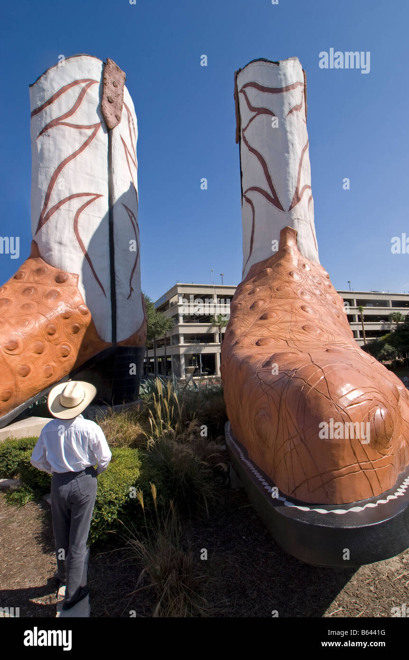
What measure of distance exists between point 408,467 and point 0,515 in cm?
371

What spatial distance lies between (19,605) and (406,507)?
238cm

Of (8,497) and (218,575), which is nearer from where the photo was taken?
(218,575)

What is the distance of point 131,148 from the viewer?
6152 mm

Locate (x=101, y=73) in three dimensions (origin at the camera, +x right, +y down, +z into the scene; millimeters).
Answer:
(-1729, -4296, 5469)

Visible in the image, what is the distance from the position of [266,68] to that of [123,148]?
264 cm

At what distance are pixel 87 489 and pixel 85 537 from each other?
313 millimetres

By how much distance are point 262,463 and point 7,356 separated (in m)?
3.17

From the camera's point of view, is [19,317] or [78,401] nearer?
[78,401]

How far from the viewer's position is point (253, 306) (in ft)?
11.8

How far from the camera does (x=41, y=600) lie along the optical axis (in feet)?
6.96

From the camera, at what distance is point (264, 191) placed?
4.70m

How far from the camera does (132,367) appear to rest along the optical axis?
18.9 feet

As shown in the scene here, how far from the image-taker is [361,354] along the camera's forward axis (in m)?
2.50

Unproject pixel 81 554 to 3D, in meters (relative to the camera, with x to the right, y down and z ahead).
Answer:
(-0.78, 1.43, 2.08)

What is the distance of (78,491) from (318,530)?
1.50m

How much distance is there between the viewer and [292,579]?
2.15 meters

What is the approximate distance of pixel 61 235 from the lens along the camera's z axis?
16.4 feet

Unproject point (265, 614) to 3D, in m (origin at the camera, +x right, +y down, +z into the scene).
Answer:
(0.35, 1.64, 1.88)

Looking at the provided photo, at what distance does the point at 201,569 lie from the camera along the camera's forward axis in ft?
7.36
